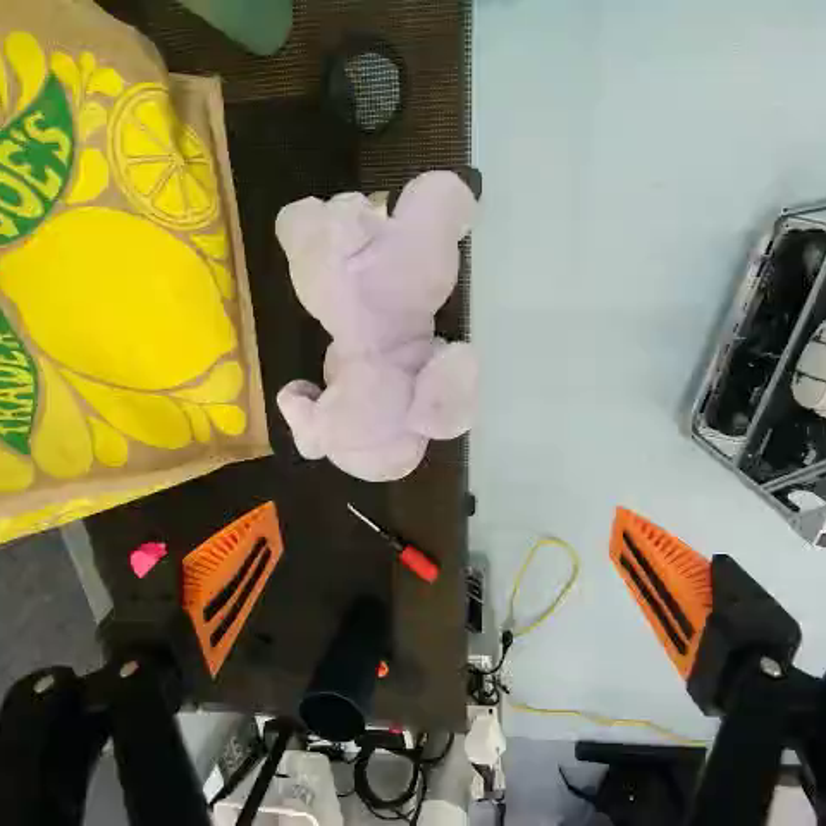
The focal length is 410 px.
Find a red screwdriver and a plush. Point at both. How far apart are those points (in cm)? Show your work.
Red screwdriver: at (417, 563), depth ≈ 60.0 cm
Plush: at (377, 334), depth ≈ 36.8 cm
Offset in the image plane ≈ 28.1 cm
Depth offset = 60.0 - 36.8 = 23.2 cm
Distance = √(offset in the image plane² + depth offset²) = √(28.1² + 23.2²) = 36.4 cm
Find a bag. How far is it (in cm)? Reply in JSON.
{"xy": [102, 327], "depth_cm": 39.5}
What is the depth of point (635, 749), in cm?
159.7
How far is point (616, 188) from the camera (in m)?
0.975
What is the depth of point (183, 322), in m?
0.444
